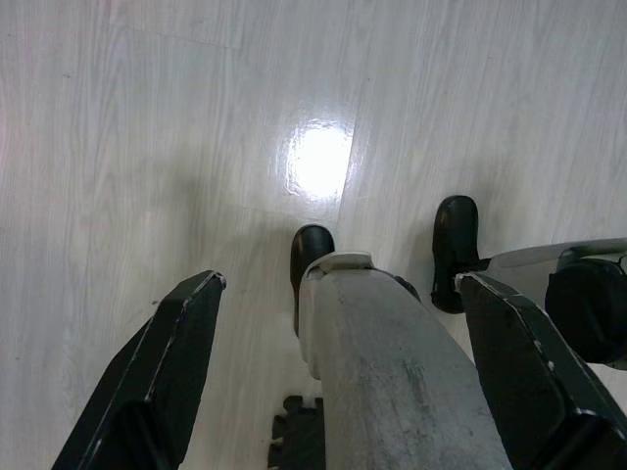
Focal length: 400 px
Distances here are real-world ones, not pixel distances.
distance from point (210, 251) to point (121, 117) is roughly two hundred thirty-seven millimetres
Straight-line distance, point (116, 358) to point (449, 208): six hundred twenty-six millimetres.
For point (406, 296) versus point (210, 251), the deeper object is point (210, 251).
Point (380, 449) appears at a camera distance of one hundred fifteen millimetres.
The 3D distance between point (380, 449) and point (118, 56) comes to six hundred forty-one millimetres.
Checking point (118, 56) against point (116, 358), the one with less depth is point (116, 358).
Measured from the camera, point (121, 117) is five hundred ninety-two millimetres away.
